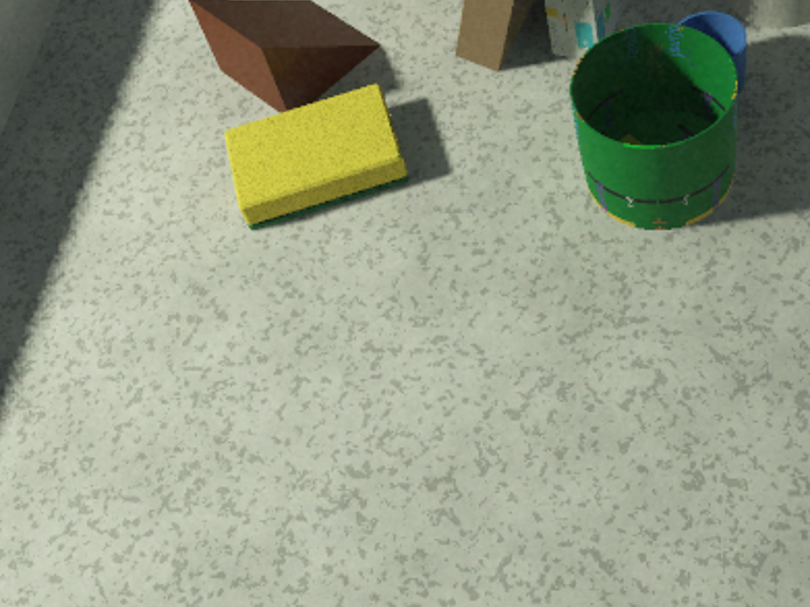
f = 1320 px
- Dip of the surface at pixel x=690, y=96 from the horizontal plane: 88 degrees
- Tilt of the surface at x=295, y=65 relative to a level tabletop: 90 degrees
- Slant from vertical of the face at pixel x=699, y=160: 1 degree
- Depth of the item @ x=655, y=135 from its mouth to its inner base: 7.8 cm
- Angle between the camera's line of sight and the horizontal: 55 degrees
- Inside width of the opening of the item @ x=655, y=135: 9.7 cm
